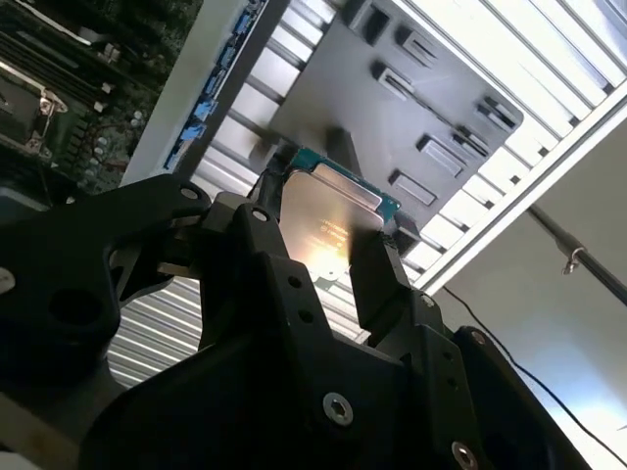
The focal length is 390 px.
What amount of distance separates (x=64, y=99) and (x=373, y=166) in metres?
0.316

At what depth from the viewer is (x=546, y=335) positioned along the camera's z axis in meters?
1.807

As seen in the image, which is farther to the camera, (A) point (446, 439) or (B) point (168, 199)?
(B) point (168, 199)

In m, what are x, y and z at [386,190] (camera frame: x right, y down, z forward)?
(0.084, -0.050, 0.442)

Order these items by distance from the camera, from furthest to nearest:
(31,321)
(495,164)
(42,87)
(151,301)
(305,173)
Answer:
1. (151,301)
2. (495,164)
3. (42,87)
4. (305,173)
5. (31,321)

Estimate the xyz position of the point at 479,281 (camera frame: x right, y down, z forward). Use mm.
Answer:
(699, 198, 1618)

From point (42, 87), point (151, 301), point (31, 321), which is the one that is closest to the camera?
point (31, 321)

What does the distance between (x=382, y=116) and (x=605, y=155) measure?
51.91 inches

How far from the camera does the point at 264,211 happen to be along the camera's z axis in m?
0.113

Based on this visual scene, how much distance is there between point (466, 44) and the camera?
37.0 centimetres

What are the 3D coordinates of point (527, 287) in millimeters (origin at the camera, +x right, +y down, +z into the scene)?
(918, 227, 1643)

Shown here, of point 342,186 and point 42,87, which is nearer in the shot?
point 342,186

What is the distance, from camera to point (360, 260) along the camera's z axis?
0.503 ft

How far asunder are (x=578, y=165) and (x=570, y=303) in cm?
68.7

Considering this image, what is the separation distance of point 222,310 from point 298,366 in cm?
3.4

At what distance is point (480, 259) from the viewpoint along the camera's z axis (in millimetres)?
1556

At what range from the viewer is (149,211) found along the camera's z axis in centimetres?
9.1

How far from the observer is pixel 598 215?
1446mm

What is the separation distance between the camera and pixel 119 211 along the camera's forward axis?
86 millimetres

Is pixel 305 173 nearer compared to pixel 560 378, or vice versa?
pixel 305 173

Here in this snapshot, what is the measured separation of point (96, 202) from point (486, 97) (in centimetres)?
39.9

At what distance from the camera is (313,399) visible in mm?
61

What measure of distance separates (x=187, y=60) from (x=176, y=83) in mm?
15
